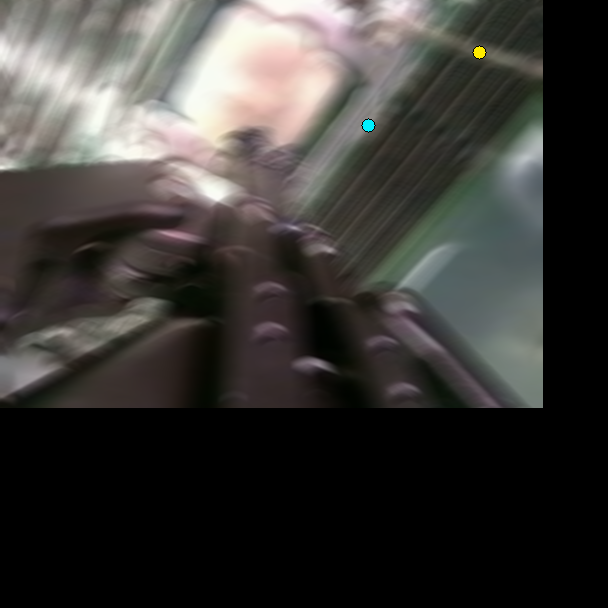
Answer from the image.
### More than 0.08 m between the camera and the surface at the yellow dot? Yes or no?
yes

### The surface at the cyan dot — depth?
roughly 0.196 m

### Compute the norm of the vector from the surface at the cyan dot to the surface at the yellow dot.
roughly 0.040 m

